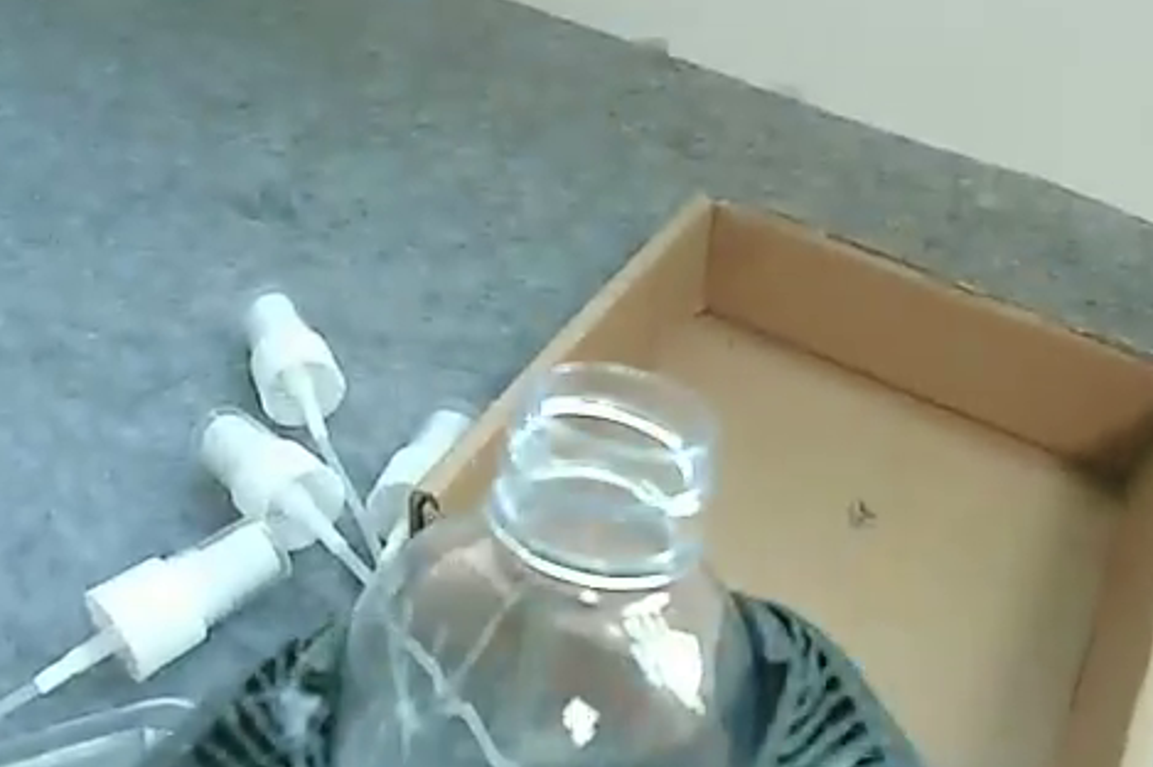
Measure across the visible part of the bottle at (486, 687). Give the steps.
Real span ≈ 4.0 cm
Opposite edges: (342, 687), (748, 687)
Span in pixels = 748 - 342 = 406 px
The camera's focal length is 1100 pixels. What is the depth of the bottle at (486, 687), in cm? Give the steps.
Depth = focal length · real span / span in pixels = 1100 · 4.0 / 406 = 10.8 cm
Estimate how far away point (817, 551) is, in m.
0.291
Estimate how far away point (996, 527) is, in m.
0.303
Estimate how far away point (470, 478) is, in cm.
24.4
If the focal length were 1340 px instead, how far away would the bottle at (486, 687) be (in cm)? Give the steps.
Depth = focal length · real span / span in pixels = 1340 · 4.0 / 406 = 13.2 cm
